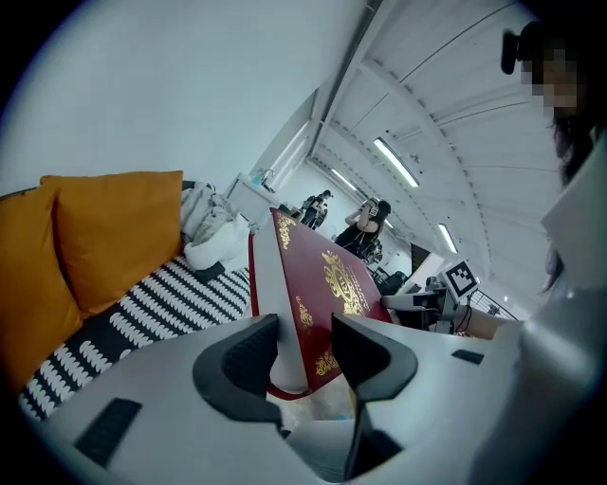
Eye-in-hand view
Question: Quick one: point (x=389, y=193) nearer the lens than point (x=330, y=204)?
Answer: yes

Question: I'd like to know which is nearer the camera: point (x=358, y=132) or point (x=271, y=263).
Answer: point (x=271, y=263)

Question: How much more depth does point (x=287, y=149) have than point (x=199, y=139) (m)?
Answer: approx. 2.23 meters

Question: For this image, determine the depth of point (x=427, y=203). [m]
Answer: approx. 2.80 meters

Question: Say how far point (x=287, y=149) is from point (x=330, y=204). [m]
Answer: approx. 2.47 meters

